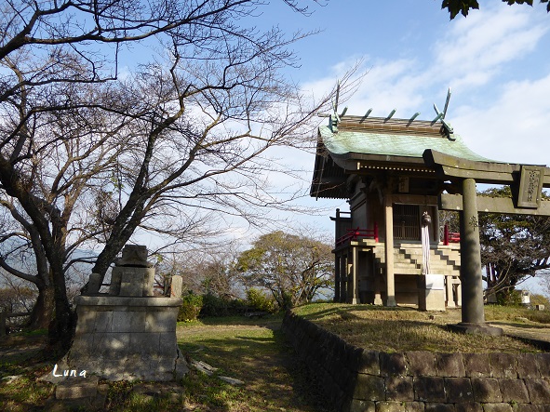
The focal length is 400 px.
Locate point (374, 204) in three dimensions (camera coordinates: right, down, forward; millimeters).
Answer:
(3966, -74, 16074)

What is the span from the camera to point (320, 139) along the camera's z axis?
1016 centimetres

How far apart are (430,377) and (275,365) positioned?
445cm

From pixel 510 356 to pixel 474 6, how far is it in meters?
4.52

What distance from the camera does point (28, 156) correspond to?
7587 mm

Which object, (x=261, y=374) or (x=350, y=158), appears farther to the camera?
(x=350, y=158)

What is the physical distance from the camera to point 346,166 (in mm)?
13580

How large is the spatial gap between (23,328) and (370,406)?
15628 millimetres

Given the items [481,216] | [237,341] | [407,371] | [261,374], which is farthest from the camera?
[481,216]

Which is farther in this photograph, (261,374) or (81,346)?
(261,374)

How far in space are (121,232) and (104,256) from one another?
1.91 feet

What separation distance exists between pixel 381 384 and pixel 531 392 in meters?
1.98

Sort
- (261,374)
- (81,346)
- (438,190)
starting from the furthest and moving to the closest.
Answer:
1. (438,190)
2. (261,374)
3. (81,346)

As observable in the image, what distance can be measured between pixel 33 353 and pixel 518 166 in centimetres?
1144

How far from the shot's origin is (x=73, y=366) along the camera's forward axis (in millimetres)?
6487

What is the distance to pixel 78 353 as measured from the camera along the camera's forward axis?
6.60 m

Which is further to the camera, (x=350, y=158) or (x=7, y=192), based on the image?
(x=350, y=158)

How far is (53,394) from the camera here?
5834 millimetres

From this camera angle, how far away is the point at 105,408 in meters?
5.71

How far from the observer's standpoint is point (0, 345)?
12.0 m

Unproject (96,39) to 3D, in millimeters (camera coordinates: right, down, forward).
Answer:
(-2279, -2125, 5163)

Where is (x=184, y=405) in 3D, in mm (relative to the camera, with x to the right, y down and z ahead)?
(-1331, 2938, 5948)

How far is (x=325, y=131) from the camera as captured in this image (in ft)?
54.4
